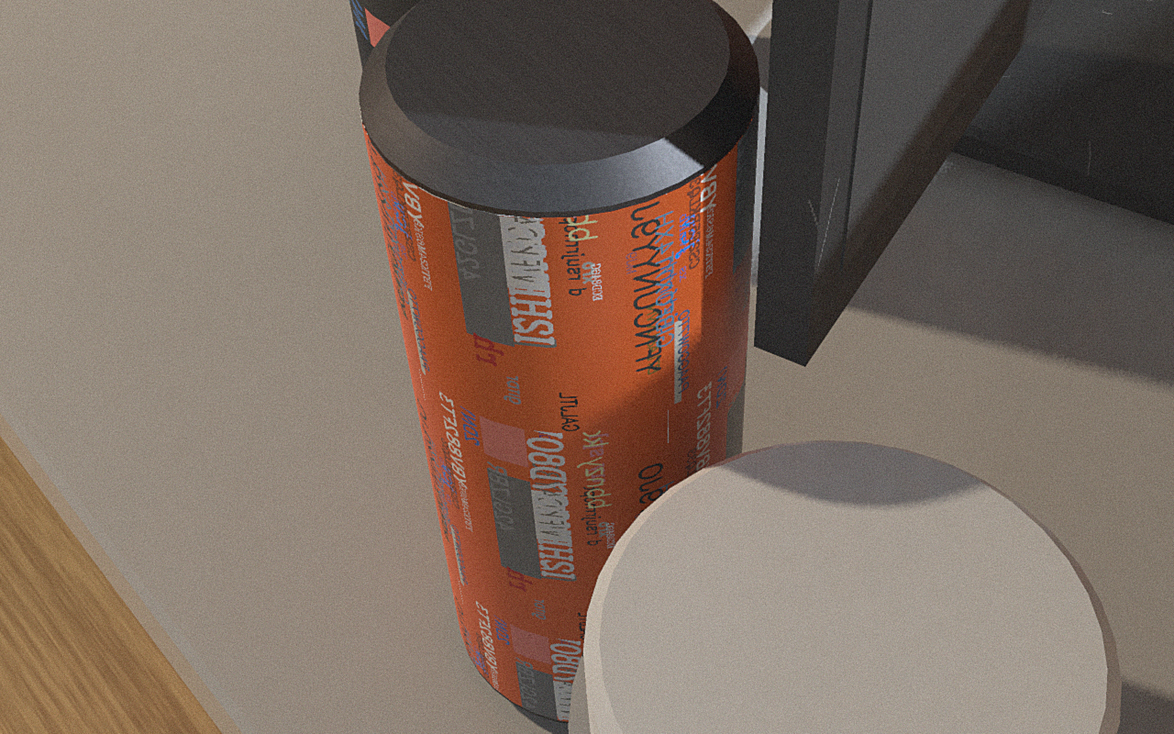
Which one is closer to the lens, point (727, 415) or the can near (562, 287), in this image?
the can near (562, 287)

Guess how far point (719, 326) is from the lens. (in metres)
0.216 m

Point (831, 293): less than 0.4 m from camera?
yes

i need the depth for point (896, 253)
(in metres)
0.364 m

